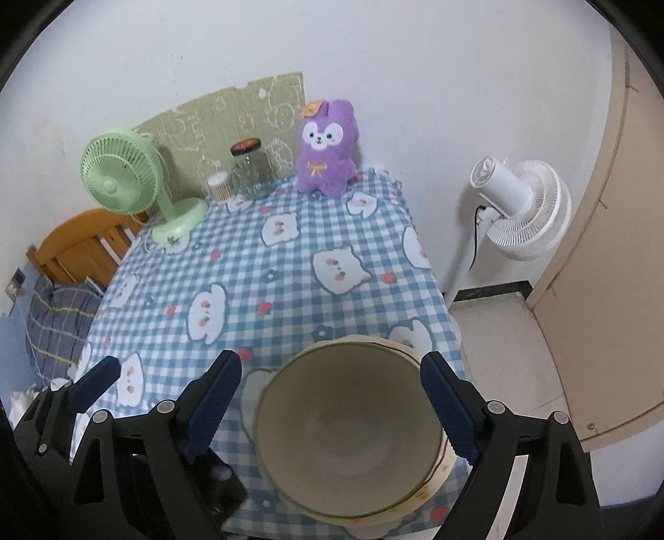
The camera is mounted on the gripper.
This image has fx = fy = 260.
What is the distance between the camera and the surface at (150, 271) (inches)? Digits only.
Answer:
18.5
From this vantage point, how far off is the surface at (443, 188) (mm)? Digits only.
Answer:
677
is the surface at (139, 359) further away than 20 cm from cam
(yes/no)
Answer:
Yes
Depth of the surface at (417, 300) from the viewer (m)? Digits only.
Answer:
0.355
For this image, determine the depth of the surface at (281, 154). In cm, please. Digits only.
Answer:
58.0
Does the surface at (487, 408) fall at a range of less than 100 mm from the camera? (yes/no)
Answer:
Yes
